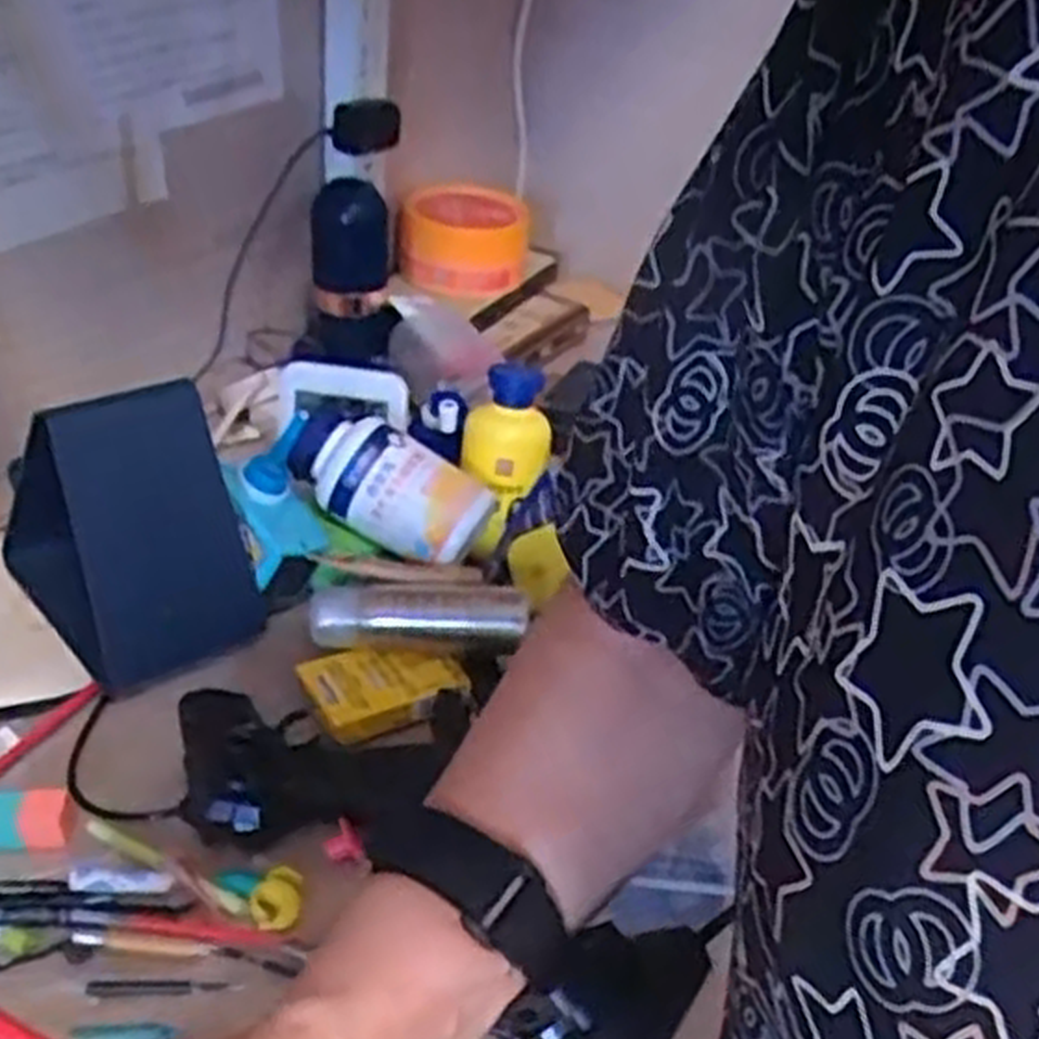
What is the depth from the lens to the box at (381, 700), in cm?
64.7
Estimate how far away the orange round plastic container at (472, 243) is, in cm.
102.3
